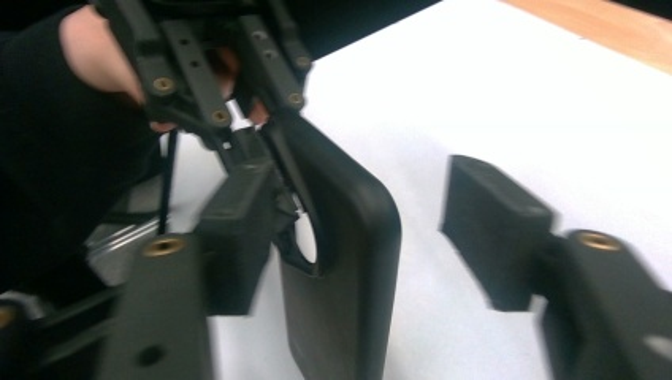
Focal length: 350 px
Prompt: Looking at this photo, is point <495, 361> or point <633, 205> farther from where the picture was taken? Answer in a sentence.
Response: From the camera's viewpoint, the farther of point <495, 361> and point <633, 205> is point <633, 205>.

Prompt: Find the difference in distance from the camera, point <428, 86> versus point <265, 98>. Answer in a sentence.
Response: The depth gap between point <265, 98> and the farther point <428, 86> is 23.9 cm.

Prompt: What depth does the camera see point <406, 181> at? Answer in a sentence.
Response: Point <406, 181> has a depth from the camera of 32.3 cm.

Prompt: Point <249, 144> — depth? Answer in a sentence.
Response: In this image, the depth of point <249, 144> is roughly 12.6 cm.

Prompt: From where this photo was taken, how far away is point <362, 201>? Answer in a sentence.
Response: The picture puts point <362, 201> at a depth of 8.9 cm.

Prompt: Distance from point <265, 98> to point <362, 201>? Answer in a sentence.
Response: A straight line from point <362, 201> to point <265, 98> would be 9.5 cm long.

